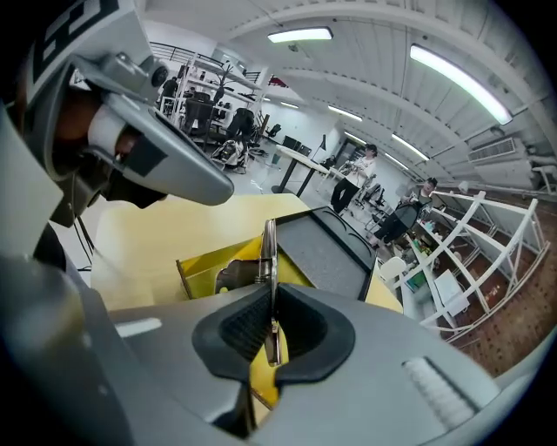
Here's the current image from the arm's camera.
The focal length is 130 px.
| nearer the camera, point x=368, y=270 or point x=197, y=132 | point x=368, y=270 |
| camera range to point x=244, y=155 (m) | 9.11 |
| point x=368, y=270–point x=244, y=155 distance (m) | 10.13 |
